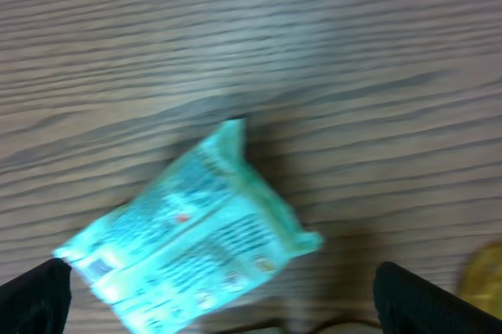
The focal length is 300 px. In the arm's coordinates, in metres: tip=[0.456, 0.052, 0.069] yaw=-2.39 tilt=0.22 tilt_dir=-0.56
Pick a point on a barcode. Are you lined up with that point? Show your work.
Barcode: pixel (99, 268)
Where the gripper would land: (235, 220)
Gap right in the image ~ -0.072 m
Gap up in the image ~ -0.033 m
Image right, in the arm's axes = (cos(yaw), sin(yaw)) = (cos(-2.39), sin(-2.39)) = (-0.731, -0.683)
Image up, in the arm's axes = (-sin(yaw), cos(yaw)) = (0.683, -0.731)
Move = gap right * image right + gap up * image up = -0.072 * (-0.731, -0.683) + (-0.033) * (0.683, -0.731) = (0.030, 0.073) m
New position = tip + move = (0.456, 0.052) + (0.030, 0.073) = (0.486, 0.125) m
Length of the move = sqrt(0.030**2 + 0.073**2) = 0.079 m
Lined up (within 0.02 m)? 0.079 >= 0.02, so no
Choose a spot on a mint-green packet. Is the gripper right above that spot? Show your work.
Mint-green packet: pixel (196, 242)
Where the gripper would land: (235, 220)
Gap right in the image ~ -0.019 m
Gap up in the image ~ -0.014 m
Image right, in the arm's axes = (cos(yaw), sin(yaw)) = (cos(-2.39), sin(-2.39)) = (-0.731, -0.683)
Image up, in the arm's axes = (-sin(yaw), cos(yaw)) = (0.683, -0.731)
Move = gap right * image right + gap up * image up = -0.019 * (-0.731, -0.683) + (-0.014) * (0.683, -0.731) = (0.004, 0.023) m
New position = tip + move = (0.456, 0.052) + (0.004, 0.023) = (0.460, 0.075) m
Length of the move = sqrt(0.004**2 + 0.023**2) = 0.023 m
Lined up (within 0.02 m)? 0.023 >= 0.02, so no
